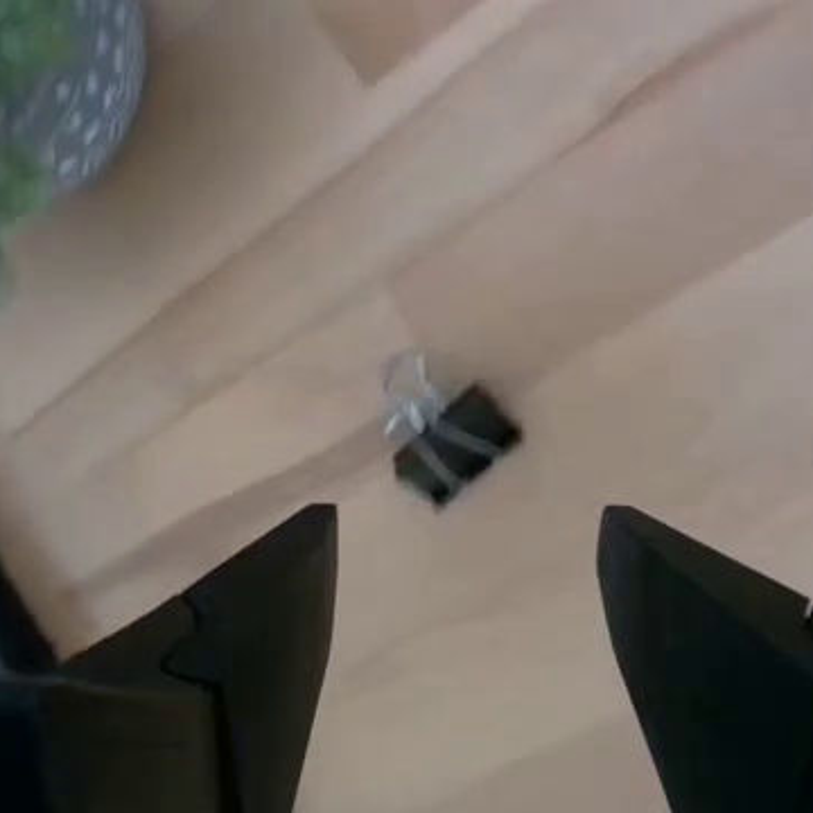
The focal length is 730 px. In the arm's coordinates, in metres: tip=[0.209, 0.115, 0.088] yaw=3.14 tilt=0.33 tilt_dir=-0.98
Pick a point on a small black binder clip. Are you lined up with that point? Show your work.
Small black binder clip: at (455, 432)
Spot straight below the gripper: (486, 458)
Error right in the picture ~ -0.009 m
Error up in the picture ~ 0.008 m
Picture right, in the arm's axes = (cos(yaw), sin(yaw)) = (cos(3.14), sin(3.14)) = (-1.000, 0.002)
Picture up, in the arm's axes = (-sin(yaw), cos(yaw)) = (-0.002, -1.000)
Move = error right * picture right + error up * picture up = -0.009 * (-1.000, 0.002) + 0.008 * (-0.002, -1.000) = (0.009, -0.008) m
New position = tip + move = (0.209, 0.115) + (0.009, -0.008) = (0.218, 0.107) m
Distance to move = sqrt(0.009**2 + (-0.008)**2) = 0.012 m
Lined up (within 0.02 m)? 0.012 < 0.02, so yes
